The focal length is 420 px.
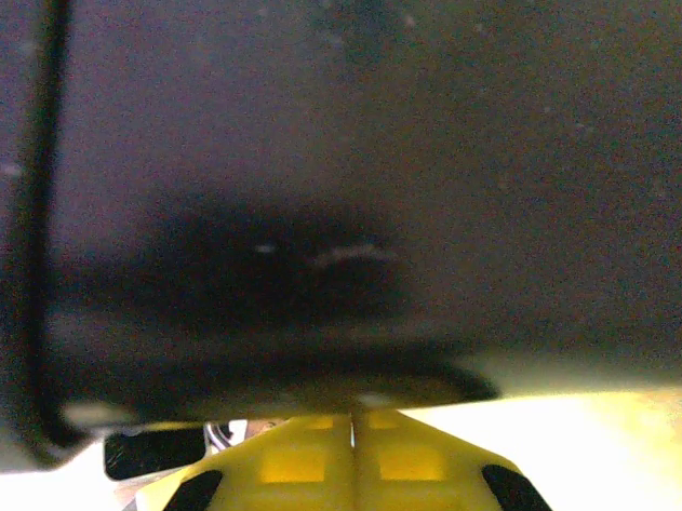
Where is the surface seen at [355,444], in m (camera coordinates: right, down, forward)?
(0.002, 0.032, 0.072)

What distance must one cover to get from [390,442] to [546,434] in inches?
2.30

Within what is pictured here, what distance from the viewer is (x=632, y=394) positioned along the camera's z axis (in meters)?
0.083

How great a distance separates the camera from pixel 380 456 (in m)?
0.068

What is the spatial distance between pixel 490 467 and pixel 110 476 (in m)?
0.162

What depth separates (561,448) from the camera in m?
0.102

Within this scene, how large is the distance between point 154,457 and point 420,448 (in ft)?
0.487

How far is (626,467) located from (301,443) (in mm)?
68

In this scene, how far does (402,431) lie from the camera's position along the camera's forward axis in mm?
74

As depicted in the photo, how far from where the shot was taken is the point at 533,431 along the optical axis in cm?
11.1

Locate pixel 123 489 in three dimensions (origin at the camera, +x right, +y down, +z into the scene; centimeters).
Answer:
(-8.9, 9.6, 17.0)

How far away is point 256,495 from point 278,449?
0.012 meters

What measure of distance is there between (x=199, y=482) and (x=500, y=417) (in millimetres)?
95

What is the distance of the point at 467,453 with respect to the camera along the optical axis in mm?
67

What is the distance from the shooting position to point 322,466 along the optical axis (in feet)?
0.219

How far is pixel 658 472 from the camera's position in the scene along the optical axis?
0.259 ft

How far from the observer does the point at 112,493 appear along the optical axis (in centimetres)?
16.9

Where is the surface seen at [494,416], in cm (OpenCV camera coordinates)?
(4.7, 4.9, 12.8)
